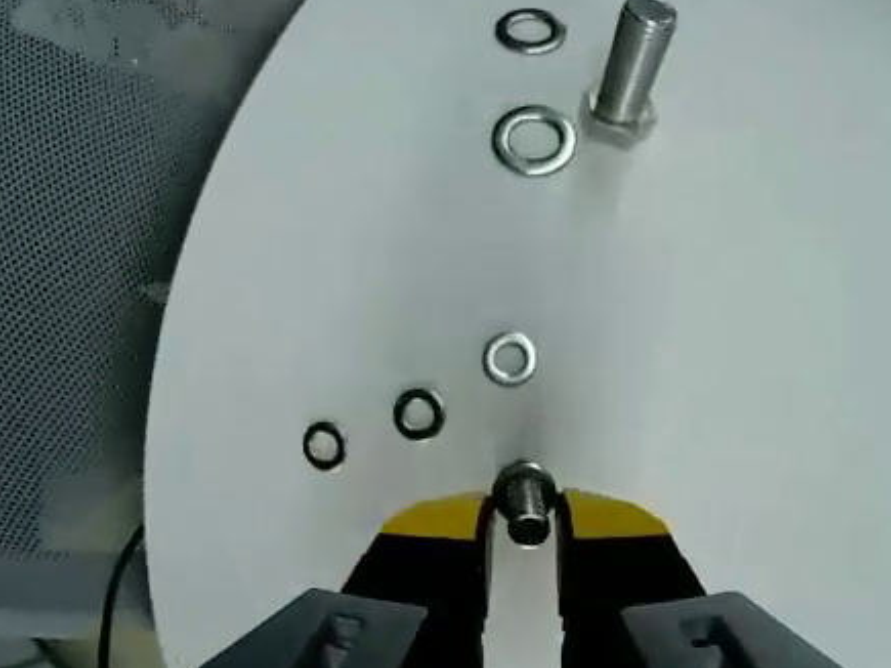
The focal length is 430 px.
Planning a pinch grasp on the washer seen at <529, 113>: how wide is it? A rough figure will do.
4 cm
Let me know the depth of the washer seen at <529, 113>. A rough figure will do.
18 cm
